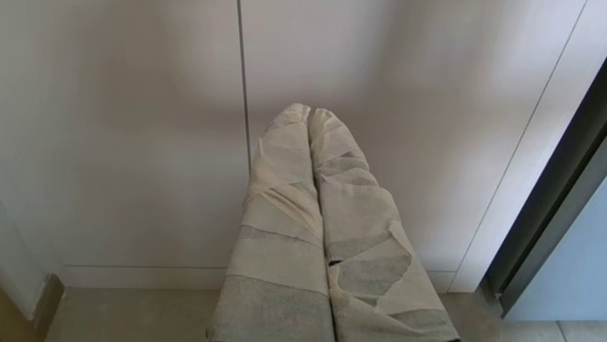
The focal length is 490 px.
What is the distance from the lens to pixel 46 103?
684 millimetres

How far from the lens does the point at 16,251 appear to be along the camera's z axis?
869 mm

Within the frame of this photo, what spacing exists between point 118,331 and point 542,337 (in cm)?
92.5

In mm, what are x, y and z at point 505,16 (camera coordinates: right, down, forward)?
(262, -203, 644)

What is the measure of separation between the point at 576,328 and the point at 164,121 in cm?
101.2

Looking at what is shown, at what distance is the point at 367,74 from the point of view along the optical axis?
69.6 cm

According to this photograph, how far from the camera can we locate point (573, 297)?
106.2 centimetres

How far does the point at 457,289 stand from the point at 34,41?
101.9cm

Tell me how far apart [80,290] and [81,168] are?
403 mm

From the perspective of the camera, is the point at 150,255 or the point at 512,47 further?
the point at 150,255

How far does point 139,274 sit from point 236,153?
439 millimetres

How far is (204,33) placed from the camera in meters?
0.625

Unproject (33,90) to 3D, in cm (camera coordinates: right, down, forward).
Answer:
(-38.9, -11.6, 66.6)

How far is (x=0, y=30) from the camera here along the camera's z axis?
591mm

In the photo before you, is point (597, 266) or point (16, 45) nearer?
point (16, 45)

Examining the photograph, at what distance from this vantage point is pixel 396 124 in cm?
77.1

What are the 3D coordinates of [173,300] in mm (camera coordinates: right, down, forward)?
(-296, 293, 1087)

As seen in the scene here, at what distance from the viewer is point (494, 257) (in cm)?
114.5

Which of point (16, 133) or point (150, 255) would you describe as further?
point (150, 255)

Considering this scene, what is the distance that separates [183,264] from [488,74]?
27.70 inches

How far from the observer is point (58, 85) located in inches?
26.14
